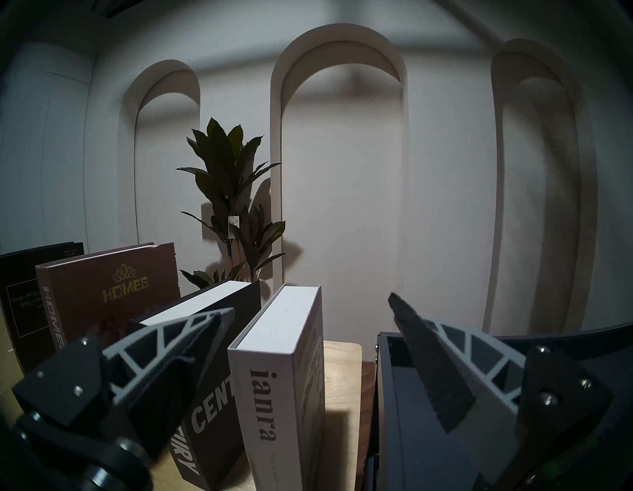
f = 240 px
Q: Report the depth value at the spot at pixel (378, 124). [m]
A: I'd estimate 1.448 m.
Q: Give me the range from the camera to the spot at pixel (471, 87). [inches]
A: Approximately 45.3 in.
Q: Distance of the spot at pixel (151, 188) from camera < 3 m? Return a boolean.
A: true
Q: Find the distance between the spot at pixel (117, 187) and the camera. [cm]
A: 166.4 cm, roughly.
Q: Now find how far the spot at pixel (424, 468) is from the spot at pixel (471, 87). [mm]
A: They're about 1648 mm apart.
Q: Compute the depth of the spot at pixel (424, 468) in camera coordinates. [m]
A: It's roughly 0.191 m from the lens.
